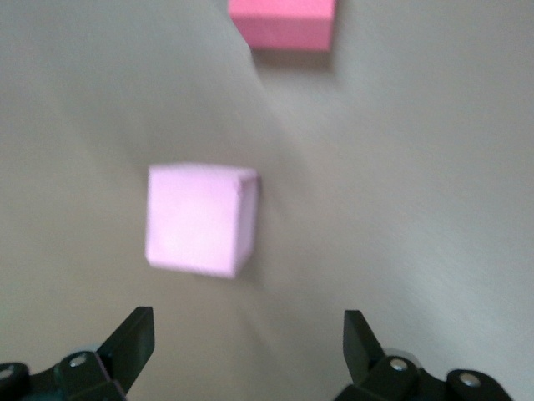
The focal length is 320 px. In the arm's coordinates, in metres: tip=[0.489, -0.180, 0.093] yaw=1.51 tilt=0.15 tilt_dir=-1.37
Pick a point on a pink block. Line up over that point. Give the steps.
Pink block: at (201, 208)
Going straight down, the gripper lands at: (275, 264)
Error right in the image ≈ -0.037 m
Error up in the image ≈ 0.055 m
Image right, in the arm's axes = (cos(yaw), sin(yaw)) = (cos(1.51), sin(1.51)) = (0.061, 0.998)
Image up, in the arm's axes = (-sin(yaw), cos(yaw)) = (-0.998, 0.061)
Move = error right * image right + error up * image up = -0.037 * (0.061, 0.998) + 0.055 * (-0.998, 0.061) = (-0.057, -0.034) m
New position = tip + move = (0.489, -0.180) + (-0.057, -0.034) = (0.432, -0.214) m
Length of the move = sqrt((-0.057)^2 + (-0.034)^2) = 0.066 m
Lined up before the move (within 0.02 m)? 0.066 >= 0.02, so no
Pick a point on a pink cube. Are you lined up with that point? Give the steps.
Pink cube: at (269, 24)
Going straight down, the gripper lands at: (275, 264)
Error right in the image ≈ 0.007 m
Error up in the image ≈ 0.163 m
Image right, in the arm's axes = (cos(yaw), sin(yaw)) = (cos(1.51), sin(1.51)) = (0.061, 0.998)
Image up, in the arm's axes = (-sin(yaw), cos(yaw)) = (-0.998, 0.061)
Move = error right * image right + error up * image up = 0.007 * (0.061, 0.998) + 0.163 * (-0.998, 0.061) = (-0.162, 0.017) m
New position = tip + move = (0.489, -0.180) + (-0.162, 0.017) = (0.327, -0.163) m
Length of the move = sqrt((-0.162)^2 + 0.017^2) = 0.163 m
Lined up (within 0.02 m)? 0.163 >= 0.02, so no
